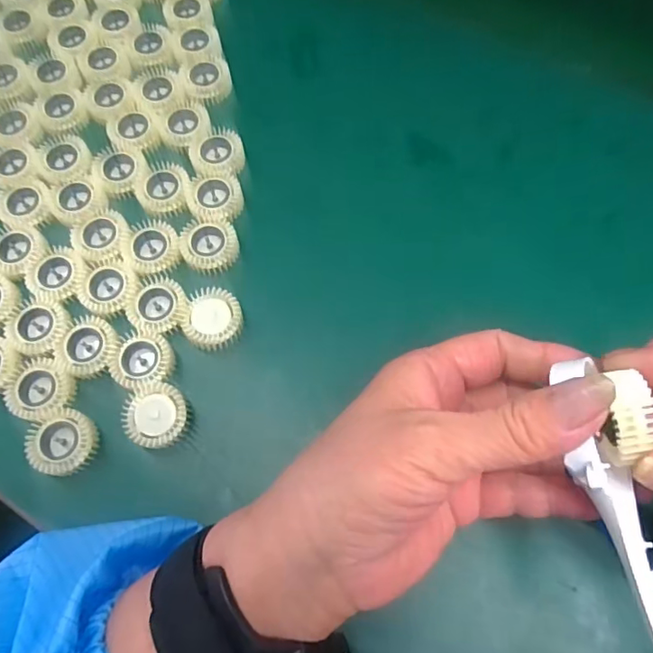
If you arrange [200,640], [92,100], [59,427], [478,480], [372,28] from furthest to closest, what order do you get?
1. [372,28]
2. [92,100]
3. [59,427]
4. [478,480]
5. [200,640]

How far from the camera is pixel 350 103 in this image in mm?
352

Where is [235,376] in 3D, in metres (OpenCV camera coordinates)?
(-0.048, 0.027, 0.280)

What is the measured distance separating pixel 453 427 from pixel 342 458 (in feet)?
0.12

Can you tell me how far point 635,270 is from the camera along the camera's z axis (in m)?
0.30

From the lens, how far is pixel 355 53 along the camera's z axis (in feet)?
1.22

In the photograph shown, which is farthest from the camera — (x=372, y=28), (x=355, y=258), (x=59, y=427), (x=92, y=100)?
(x=372, y=28)

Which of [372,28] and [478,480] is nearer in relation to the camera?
[478,480]

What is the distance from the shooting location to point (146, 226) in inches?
12.07

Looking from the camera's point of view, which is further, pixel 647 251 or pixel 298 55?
pixel 298 55

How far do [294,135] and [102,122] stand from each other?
123 mm

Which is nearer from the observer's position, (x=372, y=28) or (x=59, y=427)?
(x=59, y=427)

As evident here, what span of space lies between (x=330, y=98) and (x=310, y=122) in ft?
0.08

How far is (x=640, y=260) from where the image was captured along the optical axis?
30.3cm

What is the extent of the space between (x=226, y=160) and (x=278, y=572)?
0.24 meters

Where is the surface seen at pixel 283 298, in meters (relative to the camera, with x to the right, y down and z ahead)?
(-0.024, -0.015, 0.292)

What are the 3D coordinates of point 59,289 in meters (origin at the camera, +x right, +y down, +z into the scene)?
(-0.150, -0.020, 0.295)

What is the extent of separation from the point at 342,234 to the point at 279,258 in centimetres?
3.9

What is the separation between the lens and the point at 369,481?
0.17 metres

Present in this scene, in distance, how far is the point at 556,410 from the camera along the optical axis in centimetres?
16.9

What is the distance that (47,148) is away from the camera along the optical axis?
333 mm

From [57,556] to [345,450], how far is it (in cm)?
13.6

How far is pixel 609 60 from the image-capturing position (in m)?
0.39
